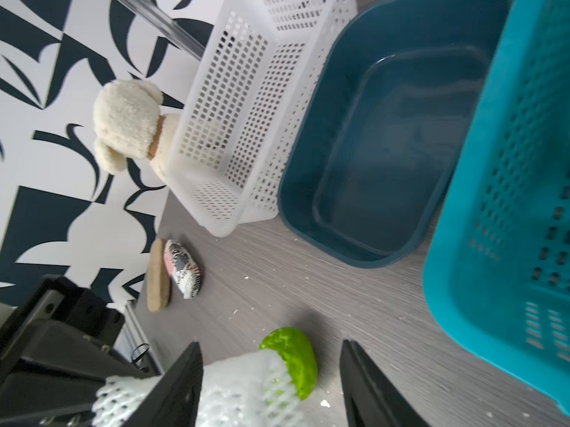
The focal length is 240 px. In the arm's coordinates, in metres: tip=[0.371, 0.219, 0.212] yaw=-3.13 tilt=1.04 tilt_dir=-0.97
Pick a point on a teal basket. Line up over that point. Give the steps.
Teal basket: pixel (527, 270)
Spot straight below the gripper: (418, 325)
Offset right in the picture ~ 0.084 m
Offset up in the picture ~ 0.042 m
Picture right, in the arm's axes = (cos(yaw), sin(yaw)) = (cos(-3.13), sin(-3.13)) = (-1.000, -0.012)
Picture up, in the arm's axes = (-sin(yaw), cos(yaw)) = (0.012, -1.000)
Move = offset right * picture right + offset up * picture up = 0.084 * (-1.000, -0.012) + 0.042 * (0.012, -1.000) = (-0.083, -0.043) m
New position = tip + move = (0.371, 0.219) + (-0.083, -0.043) = (0.288, 0.176) m
Distance to move = sqrt((-0.083)**2 + (-0.043)**2) = 0.093 m
Lined up already (within 0.02 m)? 0.093 >= 0.02, so no
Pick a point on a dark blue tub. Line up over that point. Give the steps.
Dark blue tub: pixel (387, 120)
Spot straight below the gripper: (418, 325)
Offset right in the picture ~ 0.005 m, ignoring height (the point only appears left of the landing spot because of the viewpoint)
Offset up in the picture ~ 0.211 m
Picture right, in the arm's axes = (cos(yaw), sin(yaw)) = (cos(-3.13), sin(-3.13)) = (-1.000, -0.012)
Picture up, in the arm's axes = (-sin(yaw), cos(yaw)) = (0.012, -1.000)
Move = offset right * picture right + offset up * picture up = 0.005 * (-1.000, -0.012) + 0.211 * (0.012, -1.000) = (-0.002, -0.211) m
New position = tip + move = (0.371, 0.219) + (-0.002, -0.211) = (0.369, 0.008) m
Distance to move = sqrt((-0.002)**2 + (-0.211)**2) = 0.211 m
Lined up already (within 0.02 m)? 0.211 >= 0.02, so no
